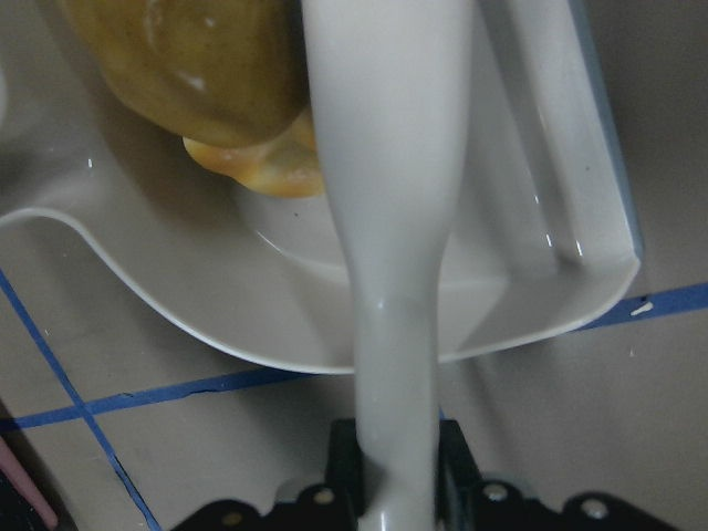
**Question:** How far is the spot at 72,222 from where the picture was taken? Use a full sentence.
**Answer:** The spot at 72,222 is at a depth of 16.9 cm.

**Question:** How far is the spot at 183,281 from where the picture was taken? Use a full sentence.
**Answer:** The spot at 183,281 is at a depth of 18.6 cm.

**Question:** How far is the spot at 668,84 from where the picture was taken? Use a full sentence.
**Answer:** The spot at 668,84 is at a depth of 16.2 cm.

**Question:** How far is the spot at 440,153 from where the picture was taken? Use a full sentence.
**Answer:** The spot at 440,153 is at a depth of 12.5 cm.

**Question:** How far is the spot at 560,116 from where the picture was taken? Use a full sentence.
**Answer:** The spot at 560,116 is at a depth of 17.4 cm.

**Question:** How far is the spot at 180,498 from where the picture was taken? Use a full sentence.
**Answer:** The spot at 180,498 is at a depth of 34.2 cm.

